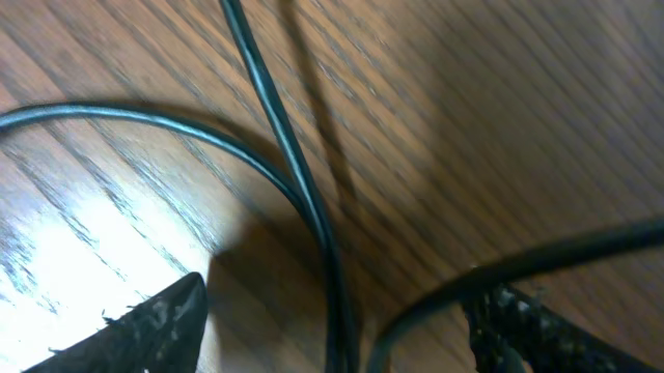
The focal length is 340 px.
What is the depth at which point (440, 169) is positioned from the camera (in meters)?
0.11

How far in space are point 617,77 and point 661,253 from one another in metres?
0.07

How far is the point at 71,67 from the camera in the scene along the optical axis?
3.75 inches

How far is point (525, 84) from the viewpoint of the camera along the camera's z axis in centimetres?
11.3

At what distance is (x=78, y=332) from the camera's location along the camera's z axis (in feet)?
0.33

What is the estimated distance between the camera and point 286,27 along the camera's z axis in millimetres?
102

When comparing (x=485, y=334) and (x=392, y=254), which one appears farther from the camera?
(x=392, y=254)

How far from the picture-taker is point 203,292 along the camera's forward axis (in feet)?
0.32

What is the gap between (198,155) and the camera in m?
0.10

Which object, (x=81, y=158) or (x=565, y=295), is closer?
(x=81, y=158)

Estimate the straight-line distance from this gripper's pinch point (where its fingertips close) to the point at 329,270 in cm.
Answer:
1.4

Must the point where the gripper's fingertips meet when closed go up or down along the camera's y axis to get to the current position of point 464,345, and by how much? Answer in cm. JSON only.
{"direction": "down", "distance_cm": 2.0}

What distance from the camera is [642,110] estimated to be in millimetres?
119

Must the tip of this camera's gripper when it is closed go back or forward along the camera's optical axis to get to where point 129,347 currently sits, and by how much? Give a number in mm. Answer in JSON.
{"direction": "back", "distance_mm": 33}

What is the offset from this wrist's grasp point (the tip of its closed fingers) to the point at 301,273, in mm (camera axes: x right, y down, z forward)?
(-9, -7, 12)

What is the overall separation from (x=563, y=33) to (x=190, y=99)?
125 millimetres

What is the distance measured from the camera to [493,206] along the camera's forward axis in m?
0.11

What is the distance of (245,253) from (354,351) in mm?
47

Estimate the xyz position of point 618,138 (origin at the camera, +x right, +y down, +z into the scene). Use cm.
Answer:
(10.3, -1.7, 11.8)

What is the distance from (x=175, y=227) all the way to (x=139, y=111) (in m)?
0.04

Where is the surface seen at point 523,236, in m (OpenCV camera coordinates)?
(0.067, 0.018, 0.116)

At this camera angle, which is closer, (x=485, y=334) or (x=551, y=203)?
(x=485, y=334)

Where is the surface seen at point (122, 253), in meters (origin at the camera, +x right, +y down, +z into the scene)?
(-0.061, 0.020, 0.099)
